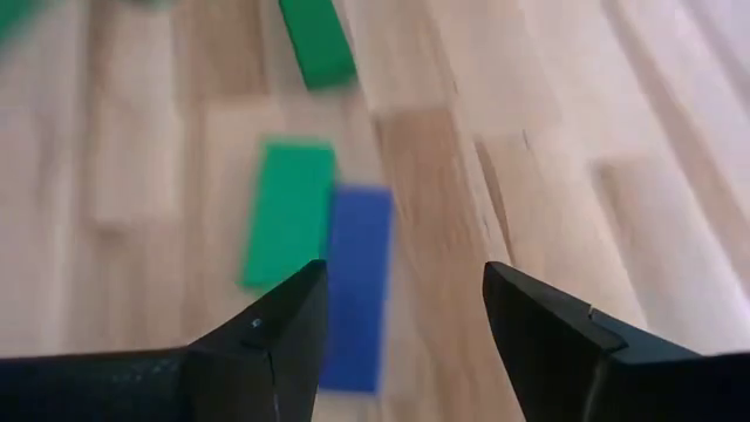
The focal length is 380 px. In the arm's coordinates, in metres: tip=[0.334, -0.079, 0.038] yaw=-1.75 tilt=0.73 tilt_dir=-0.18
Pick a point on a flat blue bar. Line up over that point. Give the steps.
Flat blue bar: pixel (356, 281)
Where the gripper would land: (408, 299)
Gap right in the picture ≈ -0.019 m
Gap up in the picture ≈ 0.005 m
Picture right, in the arm's axes = (cos(yaw), sin(yaw)) = (cos(-1.75), sin(-1.75)) = (-0.178, -0.984)
Picture up, in the arm's axes = (-sin(yaw), cos(yaw)) = (0.984, -0.178)
Move = gap right · picture right + gap up · picture up = -0.019 · (-0.178, -0.984) + 0.005 · (0.984, -0.178) = (0.008, 0.018) m
Target = tip + move = (0.334, -0.079) + (0.008, 0.018) = (0.342, -0.061) m
Distance to move = √(0.008² + 0.018²) = 0.01970 m
Lined up to begin with (within 0.02 m)? 0.01970 < 0.02, so yes
